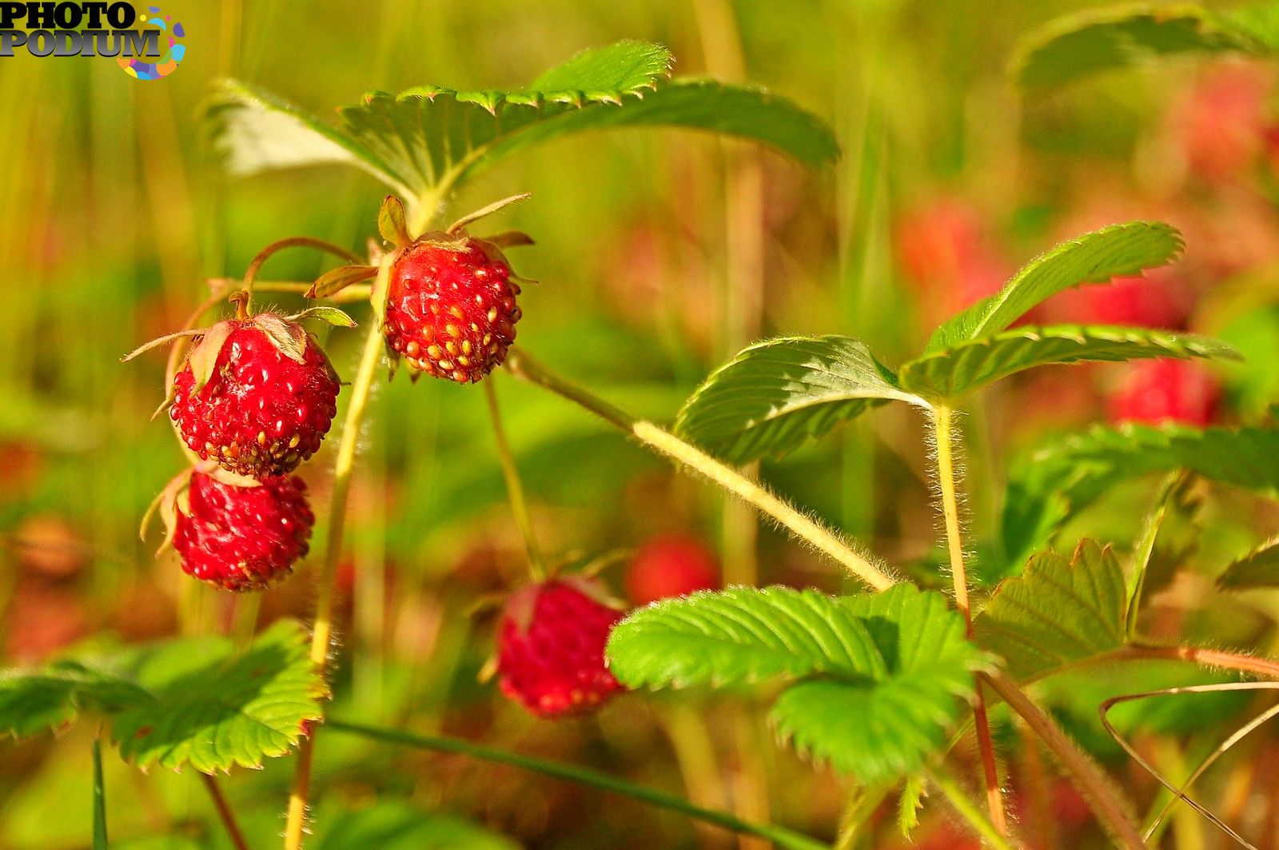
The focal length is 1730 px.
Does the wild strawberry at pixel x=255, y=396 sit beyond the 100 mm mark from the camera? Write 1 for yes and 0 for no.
1
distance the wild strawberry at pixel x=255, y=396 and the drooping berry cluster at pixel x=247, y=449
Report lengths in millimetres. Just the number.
5
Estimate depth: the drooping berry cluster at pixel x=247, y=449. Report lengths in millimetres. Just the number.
132
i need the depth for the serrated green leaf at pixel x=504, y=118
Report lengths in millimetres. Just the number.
143
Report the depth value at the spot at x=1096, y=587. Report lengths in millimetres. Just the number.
133
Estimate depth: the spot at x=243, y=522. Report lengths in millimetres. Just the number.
143
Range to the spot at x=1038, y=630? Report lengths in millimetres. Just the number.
134
